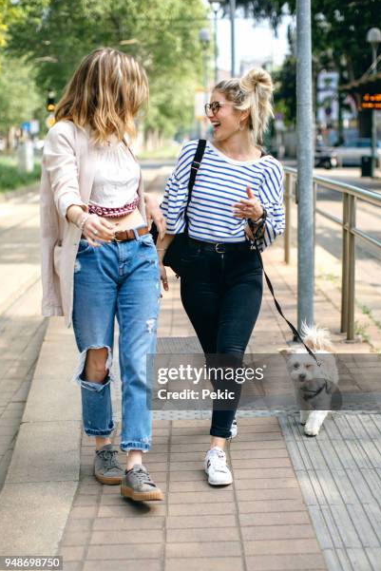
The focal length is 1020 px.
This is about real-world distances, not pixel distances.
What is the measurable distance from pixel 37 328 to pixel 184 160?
463 cm

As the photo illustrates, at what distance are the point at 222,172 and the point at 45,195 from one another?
0.79 metres

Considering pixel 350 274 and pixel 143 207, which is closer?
pixel 143 207

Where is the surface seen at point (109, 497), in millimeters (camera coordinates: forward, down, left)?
(4231, 881, 336)

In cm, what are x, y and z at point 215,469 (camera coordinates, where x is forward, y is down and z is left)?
(432, 78, -10)

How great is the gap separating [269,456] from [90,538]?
1.18 m

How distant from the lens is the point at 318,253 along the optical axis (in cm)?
1224

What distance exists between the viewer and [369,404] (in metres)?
5.55

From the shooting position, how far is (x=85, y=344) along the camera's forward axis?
4.22m

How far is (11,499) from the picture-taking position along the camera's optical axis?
4212mm

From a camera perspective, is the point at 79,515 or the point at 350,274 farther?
the point at 350,274

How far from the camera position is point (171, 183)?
453cm

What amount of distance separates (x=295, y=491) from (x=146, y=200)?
4.48 feet

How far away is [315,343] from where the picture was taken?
5.05m

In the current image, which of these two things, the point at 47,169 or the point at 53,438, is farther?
the point at 53,438

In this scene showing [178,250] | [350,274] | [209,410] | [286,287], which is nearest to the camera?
[178,250]

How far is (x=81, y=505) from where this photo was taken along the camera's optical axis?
4141mm

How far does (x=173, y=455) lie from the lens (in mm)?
4754

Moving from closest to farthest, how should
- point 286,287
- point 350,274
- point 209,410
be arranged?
point 209,410 → point 350,274 → point 286,287

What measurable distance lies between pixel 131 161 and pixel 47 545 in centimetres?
157

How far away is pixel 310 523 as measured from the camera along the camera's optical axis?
12.7 feet

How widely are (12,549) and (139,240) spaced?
4.31ft

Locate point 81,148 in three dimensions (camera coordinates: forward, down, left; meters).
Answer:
(4.09, -0.55, 0.44)
